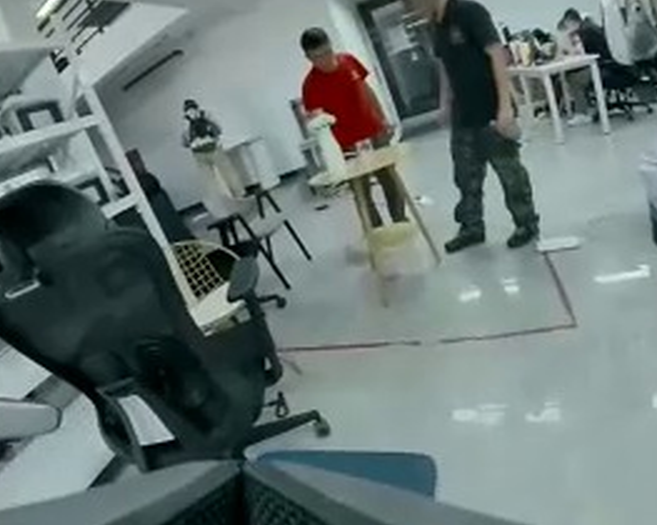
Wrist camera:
Prompt: Estimate depth: the spot at pixel [133, 433]. (in m)
Response: roughly 0.82 m

Prompt: The spot at pixel [560, 148] — depth, in m?
Response: roughly 3.63 m

Prompt: For my depth test, please say which of the spot at pixel [530, 376] and the spot at pixel [553, 166] is the farther object.
Response: the spot at pixel [553, 166]

Prompt: What's nearer the camera in this picture, the spot at pixel [498, 451] or the spot at pixel [425, 341]?
Response: the spot at pixel [498, 451]

Prompt: Along the viewing direction, how far away is the spot at pixel [580, 271], in m?
Response: roughly 1.80 m

